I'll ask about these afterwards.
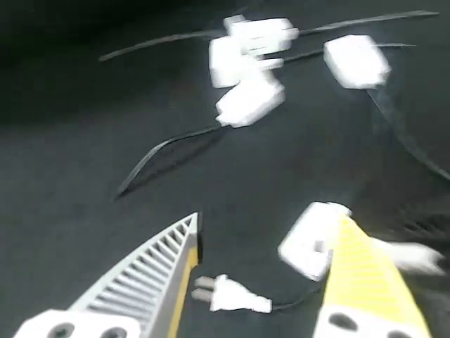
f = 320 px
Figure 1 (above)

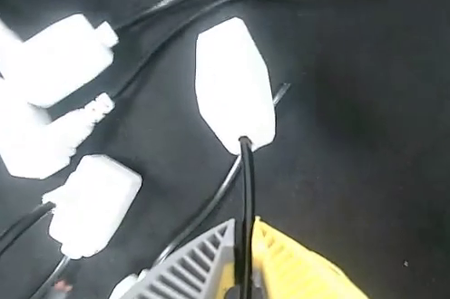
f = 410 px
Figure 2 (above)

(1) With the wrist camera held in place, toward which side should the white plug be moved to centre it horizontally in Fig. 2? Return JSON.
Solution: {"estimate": "right"}
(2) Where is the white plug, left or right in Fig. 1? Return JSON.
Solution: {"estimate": "right"}
